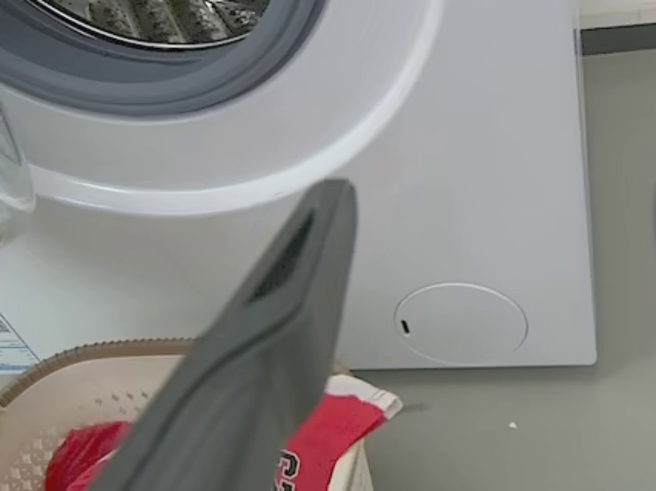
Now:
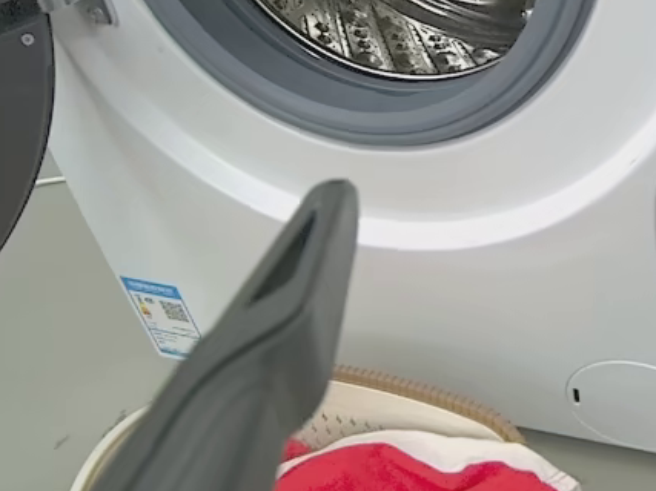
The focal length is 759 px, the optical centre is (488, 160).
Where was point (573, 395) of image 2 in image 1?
[402, 327]
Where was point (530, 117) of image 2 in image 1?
[304, 64]
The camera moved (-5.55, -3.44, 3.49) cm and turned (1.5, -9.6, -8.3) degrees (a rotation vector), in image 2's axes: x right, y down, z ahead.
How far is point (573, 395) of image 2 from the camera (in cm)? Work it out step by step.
In image 1: (402, 327)
Lens distortion: small
Without the rotation = (402, 327) rotated by (-1.5, 9.6, 8.3) degrees = (504, 342)
Disparity in x = 504 - 573 = -69 px
Pixels from centre = 504 - 488 = 16 px
Depth = (focal length * move right - pixels from centre * move ahead) / disparity = (759 * (-5.55) - 16 * 3.49) / (-69) = (-4212.45 - 55.84) / (-69) = -4268.29 / (-69) = 61.9 cm
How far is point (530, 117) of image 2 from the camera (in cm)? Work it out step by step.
In image 1: (304, 64)
Lens distortion: small
Without the rotation = (304, 64) rotated by (-1.5, 9.6, 8.3) degrees = (448, 70)
Disparity in x = 448 - 530 = -82 px
Pixels from centre = 448 - 488 = -40 px
Depth = (focal length * move right - pixels from centre * move ahead) / disparity = (759 * (-5.55) - (-40) * 3.49) / (-82) = (-4212.45 - (-139.6)) / (-82) = -4072.85 / (-82) = 49.7 cm
